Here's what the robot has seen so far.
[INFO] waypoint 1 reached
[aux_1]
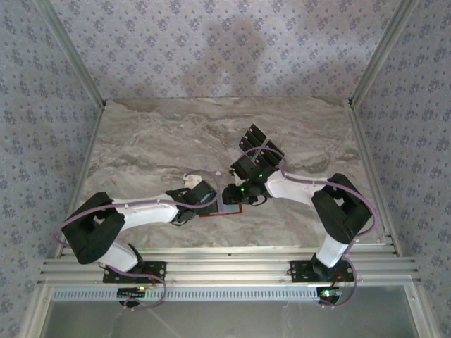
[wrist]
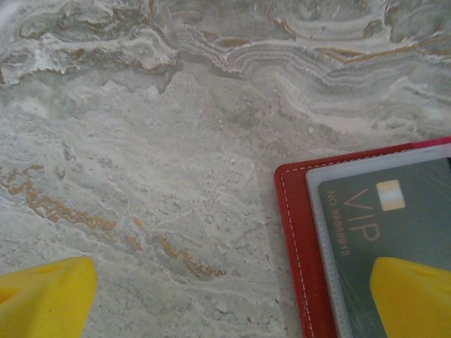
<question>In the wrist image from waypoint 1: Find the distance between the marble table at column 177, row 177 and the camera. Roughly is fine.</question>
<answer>127mm</answer>
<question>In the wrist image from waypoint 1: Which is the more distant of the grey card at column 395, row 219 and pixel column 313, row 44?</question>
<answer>Pixel column 313, row 44</answer>
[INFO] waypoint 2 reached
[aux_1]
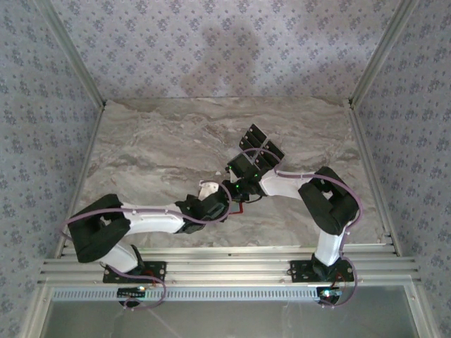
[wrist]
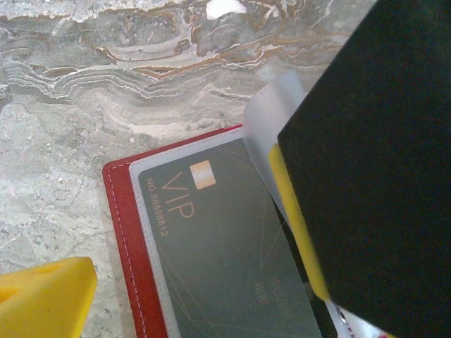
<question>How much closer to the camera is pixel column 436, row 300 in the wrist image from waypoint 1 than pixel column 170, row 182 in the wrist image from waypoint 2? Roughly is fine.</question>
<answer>52mm</answer>
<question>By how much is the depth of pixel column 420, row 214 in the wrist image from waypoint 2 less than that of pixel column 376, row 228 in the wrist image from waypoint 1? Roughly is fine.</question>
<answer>67mm</answer>
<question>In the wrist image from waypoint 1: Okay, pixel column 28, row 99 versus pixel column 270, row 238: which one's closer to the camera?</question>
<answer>Pixel column 270, row 238</answer>
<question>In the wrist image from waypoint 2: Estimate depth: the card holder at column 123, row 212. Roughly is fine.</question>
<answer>117mm</answer>
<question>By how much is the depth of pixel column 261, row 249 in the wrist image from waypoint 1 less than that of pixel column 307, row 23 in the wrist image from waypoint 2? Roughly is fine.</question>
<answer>29mm</answer>
